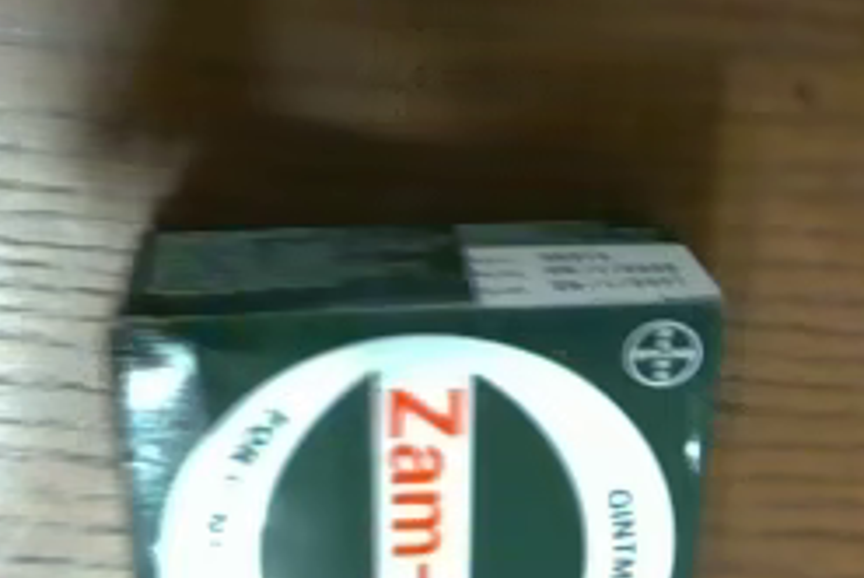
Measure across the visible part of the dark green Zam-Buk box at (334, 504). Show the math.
Physical span: about 6.0 cm
Opposite edges: (136, 508), (696, 498)
Span in the image = sqrt((696 - 136)^2 + (508 - 498)^2) = 560 px
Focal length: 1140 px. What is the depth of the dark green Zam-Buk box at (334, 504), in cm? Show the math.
Depth = focal length * physical span / span in the image = 1140 * 6.0 / 560 = 12.2 cm
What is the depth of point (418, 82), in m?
0.133
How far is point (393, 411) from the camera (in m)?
0.118
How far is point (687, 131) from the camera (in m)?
0.136
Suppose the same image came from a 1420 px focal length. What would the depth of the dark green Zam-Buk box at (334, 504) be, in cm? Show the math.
Depth = focal length * physical span / span in the image = 1420 * 6.0 / 560 = 15.2 cm
